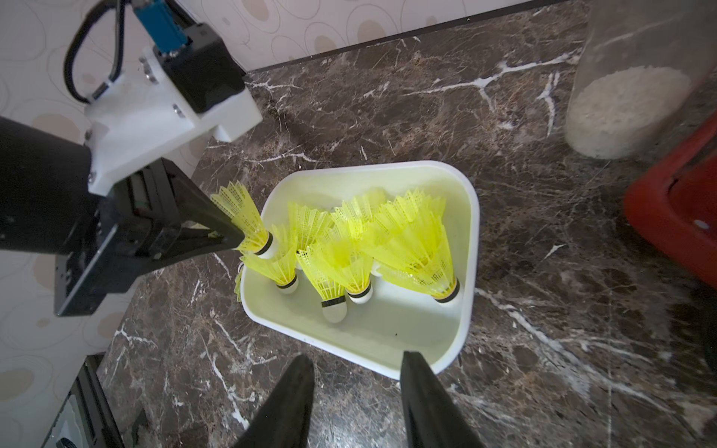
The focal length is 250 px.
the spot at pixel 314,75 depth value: 48cm
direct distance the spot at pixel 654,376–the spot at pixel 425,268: 16cm
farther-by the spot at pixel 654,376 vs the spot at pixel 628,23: 3cm
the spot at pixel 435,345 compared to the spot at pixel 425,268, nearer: The spot at pixel 425,268
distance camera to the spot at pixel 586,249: 20cm
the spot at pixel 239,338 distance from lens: 35cm
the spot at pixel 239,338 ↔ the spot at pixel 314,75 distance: 44cm
